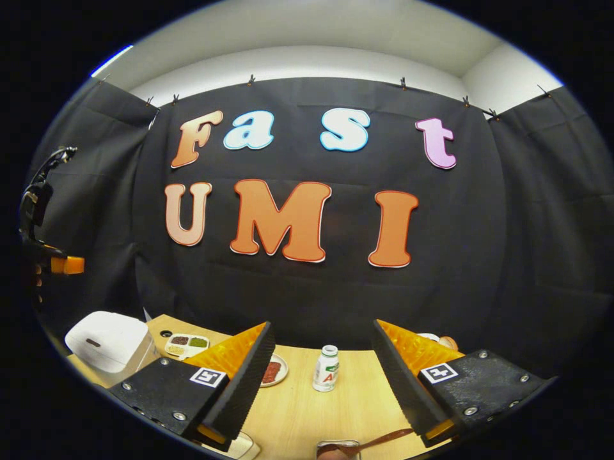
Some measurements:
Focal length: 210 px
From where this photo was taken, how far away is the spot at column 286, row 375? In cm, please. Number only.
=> 47.7
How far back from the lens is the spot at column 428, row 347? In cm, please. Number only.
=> 8.3
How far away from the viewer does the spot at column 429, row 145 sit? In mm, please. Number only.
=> 663
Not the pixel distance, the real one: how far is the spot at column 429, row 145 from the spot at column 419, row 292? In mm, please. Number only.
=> 674
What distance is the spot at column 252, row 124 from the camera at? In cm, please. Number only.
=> 72.4
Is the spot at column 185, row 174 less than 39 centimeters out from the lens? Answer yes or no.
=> no
